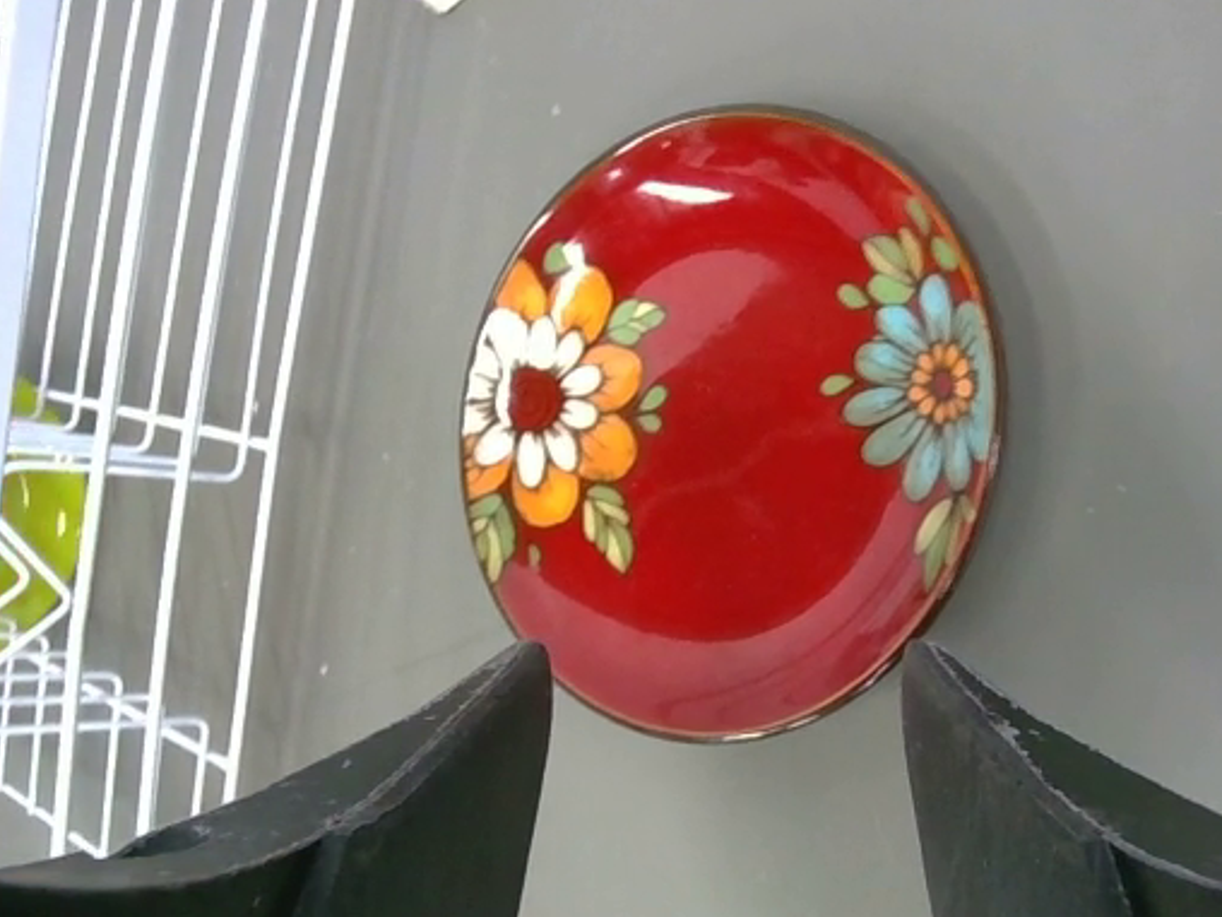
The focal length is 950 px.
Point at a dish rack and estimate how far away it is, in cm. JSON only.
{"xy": [162, 215], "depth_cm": 38.7}
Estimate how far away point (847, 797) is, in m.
0.23
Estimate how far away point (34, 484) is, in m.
0.41
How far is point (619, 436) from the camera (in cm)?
25.9
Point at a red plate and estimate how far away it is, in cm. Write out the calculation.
Position in the image: (730, 436)
Edges: (732, 111), (732, 737)
Apparent size = 737 − 111 = 626 px
True size ≈ 15.6 cm
Depth = focal length × true size ÷ apparent size = 950 × 15.6 ÷ 626 = 23.7 cm
